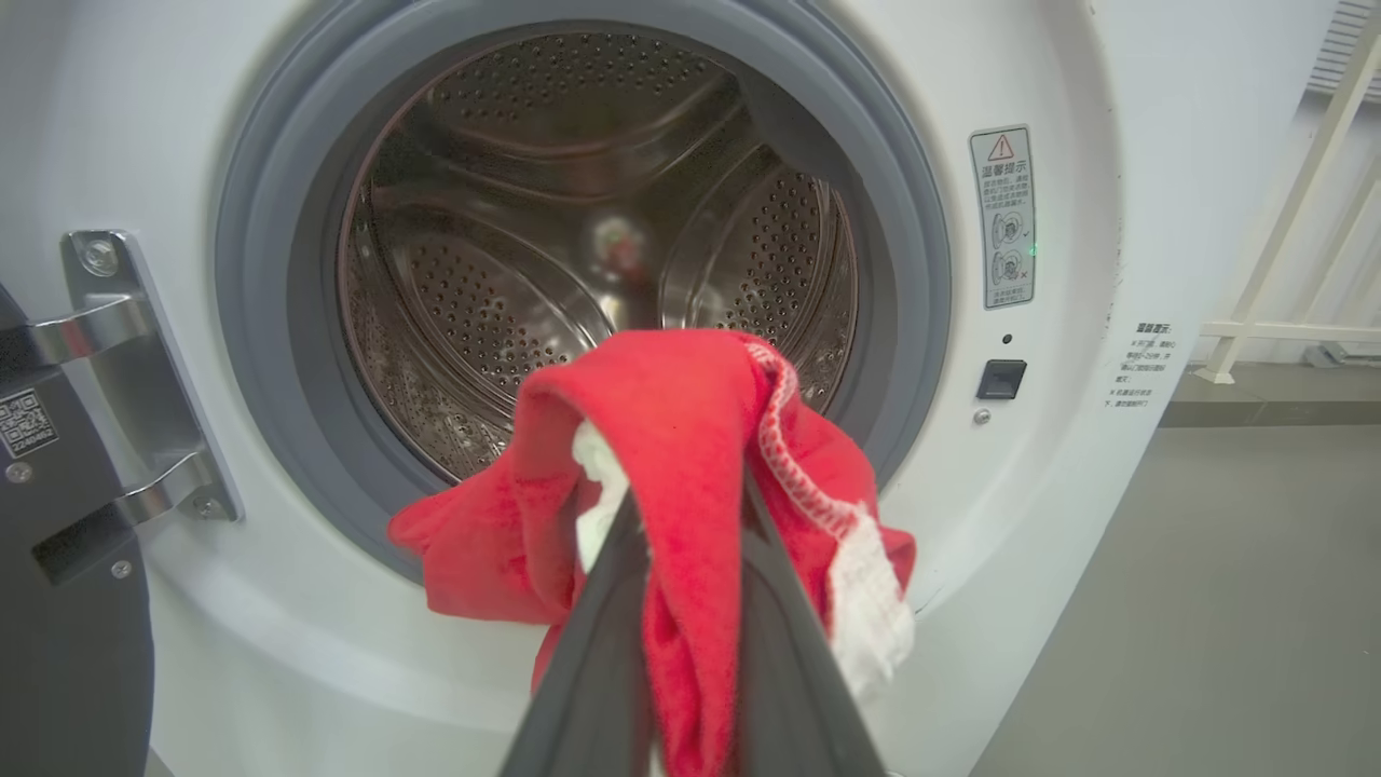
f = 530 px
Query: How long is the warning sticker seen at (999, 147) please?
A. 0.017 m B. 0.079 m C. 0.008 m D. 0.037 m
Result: B
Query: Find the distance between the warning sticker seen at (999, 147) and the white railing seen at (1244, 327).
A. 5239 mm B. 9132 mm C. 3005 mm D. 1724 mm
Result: D
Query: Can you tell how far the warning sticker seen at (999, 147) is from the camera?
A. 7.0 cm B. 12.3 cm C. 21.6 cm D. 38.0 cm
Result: C
